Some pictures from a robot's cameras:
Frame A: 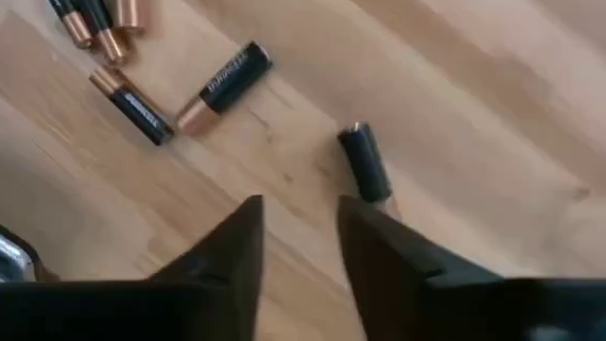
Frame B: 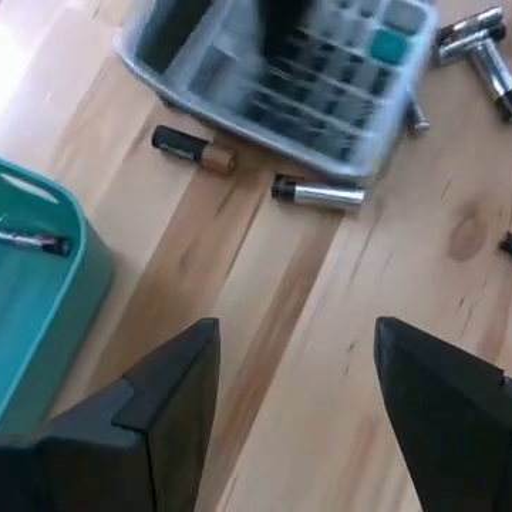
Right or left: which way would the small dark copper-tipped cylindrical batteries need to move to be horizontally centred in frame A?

right

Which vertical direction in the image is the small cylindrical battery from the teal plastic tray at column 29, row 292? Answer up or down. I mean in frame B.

up

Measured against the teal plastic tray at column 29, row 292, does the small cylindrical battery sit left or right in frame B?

right

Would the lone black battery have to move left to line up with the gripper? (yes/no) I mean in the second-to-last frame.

yes

